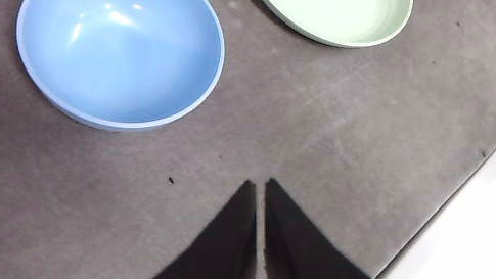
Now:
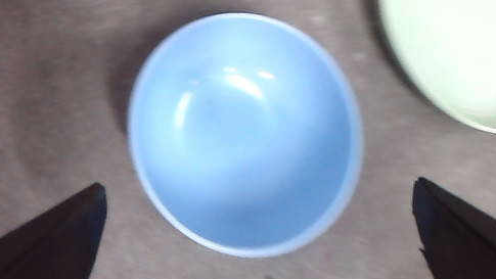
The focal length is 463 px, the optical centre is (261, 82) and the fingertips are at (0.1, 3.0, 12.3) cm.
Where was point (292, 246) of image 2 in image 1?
[164, 121]
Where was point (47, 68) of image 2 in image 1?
out of view
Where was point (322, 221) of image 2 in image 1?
[190, 108]
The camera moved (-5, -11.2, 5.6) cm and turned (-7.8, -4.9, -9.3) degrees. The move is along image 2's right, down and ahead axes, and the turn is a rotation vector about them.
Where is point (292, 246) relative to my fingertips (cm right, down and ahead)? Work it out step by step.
In image 1: (164, 121)
Lens distortion: small
With the camera's turn undone = (164, 121) rotated by (7.8, 4.9, 9.3) degrees = (205, 45)
Parallax in y = 45 - 246 = -201 px
Pixels from centre = 45 - 82 = -37 px
Depth = (focal length · move down - pixels from centre · move ahead) / parallax = (463 · (-11.2) - (-37) · 5.6) / (-201) = (-5185.6 - (-207.2)) / (-201) = -4978.4 / (-201) = 24.8 cm
Right of the camera = (x - centre x) · depth / focal length = (292 - 261) · 24.8 / 463 = 1.7 cm
Down from the camera = (y - centre y) · depth / focal length = (246 - 82) · 24.8 / 463 = 8.8 cm
Offset = (right, down, depth) - fingertips = (1.7, 8.8, 24.8) - (0.1, 3.0, 12.3) = (1.6, 5.8, 12.5) cm
Between the fingers? no
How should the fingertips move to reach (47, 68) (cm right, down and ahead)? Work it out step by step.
In image 1: out of view, so can't triangulate
Estimated depth ≈ 28.5 cm
Right of the camera = (x - centre x) · depth / focal length = (47 - 261) · 28.5 / 463 = -13.2 cm
Down from the camera = (y - centre y) · depth / focal length = (68 - 82) · 28.5 / 463 = -0.9 cm
Offset = (right, down, depth) - fingertips = (-13.2, -0.9, 28.5) - (0.1, 3.0, 12.3) = (-13.3, -3.9, 16.2) cm
Between the fingers? no
